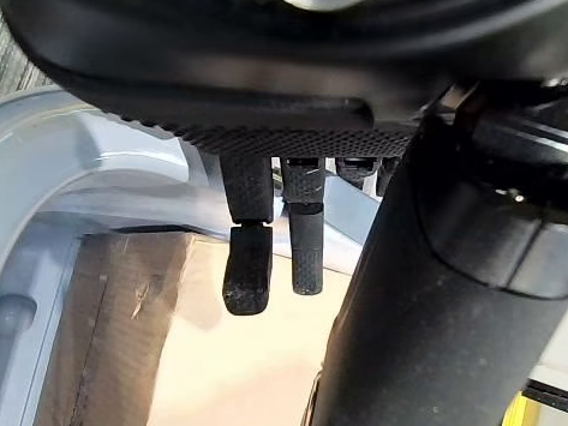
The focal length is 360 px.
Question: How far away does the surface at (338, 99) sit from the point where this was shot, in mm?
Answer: Its depth is about 63 millimetres.

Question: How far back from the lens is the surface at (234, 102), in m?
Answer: It's 0.066 metres away.

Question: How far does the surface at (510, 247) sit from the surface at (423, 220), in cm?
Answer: Close to 1.6 centimetres.

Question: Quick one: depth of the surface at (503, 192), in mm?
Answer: Roughly 59 millimetres from the viewpoint.

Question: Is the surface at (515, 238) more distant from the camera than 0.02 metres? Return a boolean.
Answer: True

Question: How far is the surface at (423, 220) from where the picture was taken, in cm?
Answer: It's 6.7 centimetres away.

